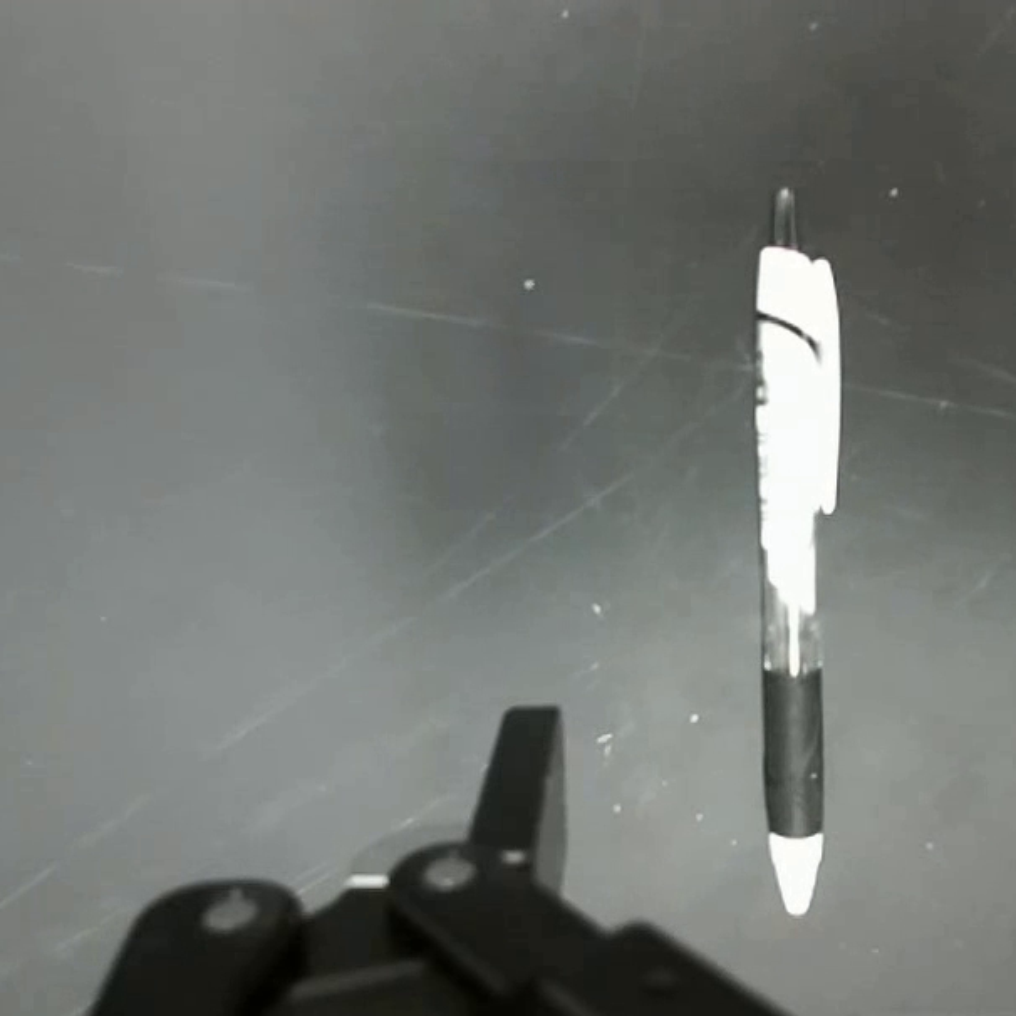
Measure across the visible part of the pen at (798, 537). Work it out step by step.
Actual span ≈ 13.1 cm
Endpoints: (798, 247), (798, 914)
Span in the image = 914 − 247 = 667 px
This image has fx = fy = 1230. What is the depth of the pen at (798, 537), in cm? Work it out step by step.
Depth = focal length × actual span ÷ span in the image = 1230 × 13.1 ÷ 667 = 24.2 cm
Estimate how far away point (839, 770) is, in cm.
24.9
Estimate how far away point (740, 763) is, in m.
0.248
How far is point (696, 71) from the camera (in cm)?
20.6
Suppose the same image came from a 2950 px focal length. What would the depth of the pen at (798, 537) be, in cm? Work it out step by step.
Depth = focal length × actual span ÷ span in the image = 2950 × 13.1 ÷ 667 = 57.9 cm
